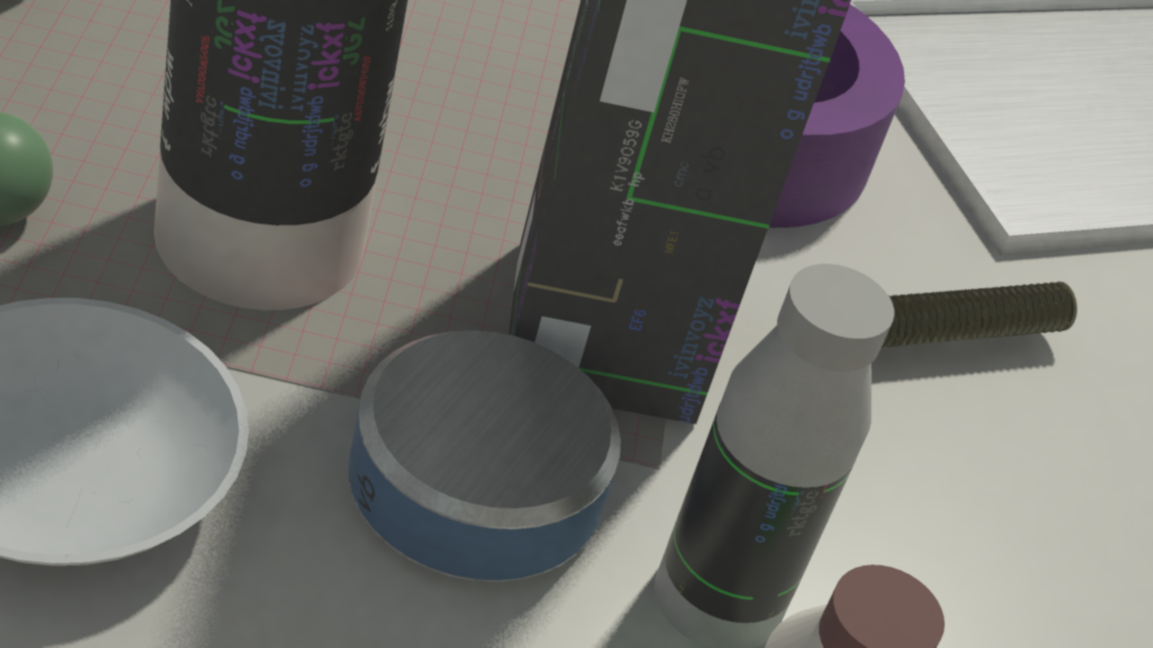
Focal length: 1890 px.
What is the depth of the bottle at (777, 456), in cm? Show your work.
True size ≈ 4.2 cm
Opposite edges: (711, 427), (843, 486)
Apparent size = √((843 - 711)² + (486 - 427)²) = 145 px
Distance = focal length × true size / apparent size = 1890 × 4.2 / 145 = 54.7 cm
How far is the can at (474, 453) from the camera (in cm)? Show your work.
True size ≈ 8.2 cm
Opposite edges: (357, 416), (607, 495)
Apparent size = √((607 - 357)² + (495 - 416)²) = 262 px
Distance = focal length × true size / apparent size = 1890 × 8.2 / 262 = 59.2 cm
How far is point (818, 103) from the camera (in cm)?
74.2
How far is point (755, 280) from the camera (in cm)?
73.3
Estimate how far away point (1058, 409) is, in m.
0.72
